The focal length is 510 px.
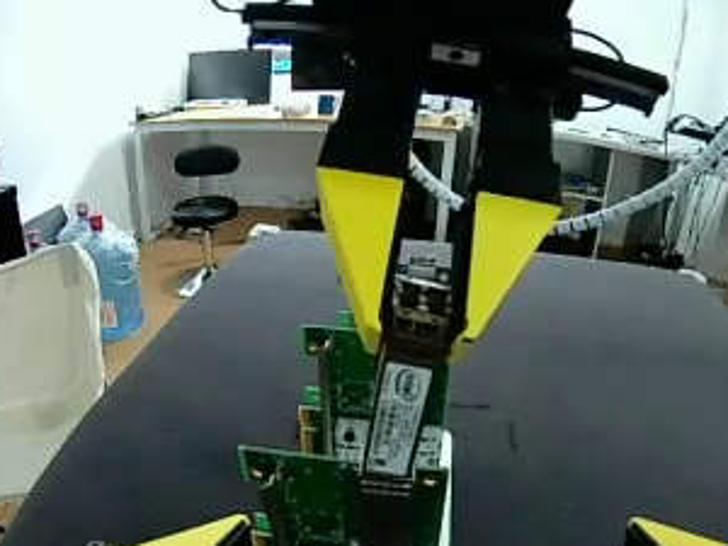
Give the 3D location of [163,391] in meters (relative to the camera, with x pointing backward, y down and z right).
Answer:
(-0.410, 0.097, -0.175)

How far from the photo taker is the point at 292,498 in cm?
15.1

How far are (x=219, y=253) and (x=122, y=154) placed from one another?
825mm

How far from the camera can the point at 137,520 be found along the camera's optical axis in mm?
281

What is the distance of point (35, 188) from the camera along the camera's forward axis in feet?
6.500

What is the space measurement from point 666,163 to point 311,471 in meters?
2.883

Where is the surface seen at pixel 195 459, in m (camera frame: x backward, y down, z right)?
(-0.338, 0.130, -0.126)

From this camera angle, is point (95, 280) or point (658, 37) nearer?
point (95, 280)

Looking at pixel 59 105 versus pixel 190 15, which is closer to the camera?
pixel 59 105

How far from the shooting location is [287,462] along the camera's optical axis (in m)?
0.146

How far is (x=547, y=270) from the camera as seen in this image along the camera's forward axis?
66.4 centimetres

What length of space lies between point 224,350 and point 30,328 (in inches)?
31.66

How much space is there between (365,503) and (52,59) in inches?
100.88

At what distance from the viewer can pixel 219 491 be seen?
0.311 metres

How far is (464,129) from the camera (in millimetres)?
2426

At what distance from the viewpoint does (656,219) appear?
2.540 metres

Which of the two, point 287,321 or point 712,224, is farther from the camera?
point 712,224
